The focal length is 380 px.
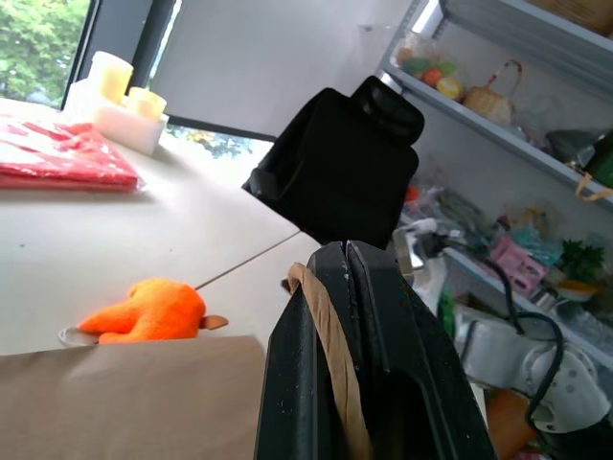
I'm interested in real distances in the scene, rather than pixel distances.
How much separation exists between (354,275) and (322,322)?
0.018 metres

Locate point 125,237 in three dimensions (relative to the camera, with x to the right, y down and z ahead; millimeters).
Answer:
(-210, 7, 436)

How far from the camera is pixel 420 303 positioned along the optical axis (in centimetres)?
7.2

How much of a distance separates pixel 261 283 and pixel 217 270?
0.203ft

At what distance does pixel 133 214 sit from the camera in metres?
0.483

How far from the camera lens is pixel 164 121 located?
2.151ft

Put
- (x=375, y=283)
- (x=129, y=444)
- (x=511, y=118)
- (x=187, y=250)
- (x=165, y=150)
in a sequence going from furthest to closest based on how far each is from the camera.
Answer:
(x=511, y=118) > (x=165, y=150) > (x=187, y=250) > (x=129, y=444) > (x=375, y=283)

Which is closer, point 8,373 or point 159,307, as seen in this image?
point 8,373

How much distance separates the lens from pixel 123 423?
0.762 feet

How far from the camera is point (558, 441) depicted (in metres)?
0.322

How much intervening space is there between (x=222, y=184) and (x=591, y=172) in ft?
4.018

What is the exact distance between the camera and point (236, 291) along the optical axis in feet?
1.512

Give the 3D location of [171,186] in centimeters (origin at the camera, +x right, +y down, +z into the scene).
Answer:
(-21.8, -7.3, 60.9)

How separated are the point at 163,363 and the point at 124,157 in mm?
418

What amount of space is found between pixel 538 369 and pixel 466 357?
0.198 feet

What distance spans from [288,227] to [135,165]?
286 millimetres

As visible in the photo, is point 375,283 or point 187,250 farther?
point 187,250

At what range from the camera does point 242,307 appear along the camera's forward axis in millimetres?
442

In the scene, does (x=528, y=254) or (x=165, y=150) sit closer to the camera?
(x=165, y=150)

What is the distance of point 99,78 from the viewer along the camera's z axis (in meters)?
0.596

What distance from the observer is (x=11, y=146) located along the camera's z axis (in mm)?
413

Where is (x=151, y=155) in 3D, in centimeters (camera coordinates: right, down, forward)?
(-27.4, -13.3, 66.3)

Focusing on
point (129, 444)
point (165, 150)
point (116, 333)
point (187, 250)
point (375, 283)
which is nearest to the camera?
point (375, 283)
